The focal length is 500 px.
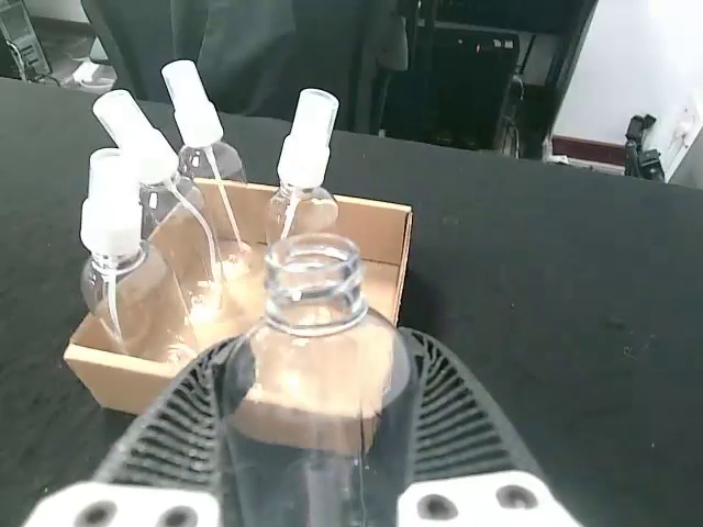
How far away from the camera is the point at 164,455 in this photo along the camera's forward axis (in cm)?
8.7

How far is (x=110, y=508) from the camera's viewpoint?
2.90 inches

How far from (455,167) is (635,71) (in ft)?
3.556

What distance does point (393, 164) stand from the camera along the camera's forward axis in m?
0.415

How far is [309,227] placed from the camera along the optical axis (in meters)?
0.260

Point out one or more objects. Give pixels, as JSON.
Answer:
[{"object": "dark chair", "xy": [258, 54]}]

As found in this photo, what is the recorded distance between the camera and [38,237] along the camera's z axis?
0.362 metres

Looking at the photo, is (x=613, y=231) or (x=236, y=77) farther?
(x=236, y=77)

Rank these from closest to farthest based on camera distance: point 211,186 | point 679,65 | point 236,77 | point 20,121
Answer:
1. point 211,186
2. point 20,121
3. point 236,77
4. point 679,65

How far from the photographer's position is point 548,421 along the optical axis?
10.36 inches

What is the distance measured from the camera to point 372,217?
1.068 feet

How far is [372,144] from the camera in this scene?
43.4 cm

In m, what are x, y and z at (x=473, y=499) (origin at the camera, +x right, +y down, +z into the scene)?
(0.020, 0.036, 0.076)

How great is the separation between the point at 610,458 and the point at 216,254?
0.249m

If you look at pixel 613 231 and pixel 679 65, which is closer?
pixel 613 231

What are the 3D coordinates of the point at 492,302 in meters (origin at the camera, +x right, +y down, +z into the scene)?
(0.094, 0.026, 0.316)

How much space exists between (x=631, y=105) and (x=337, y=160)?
3.766ft

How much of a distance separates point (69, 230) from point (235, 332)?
16.2 centimetres
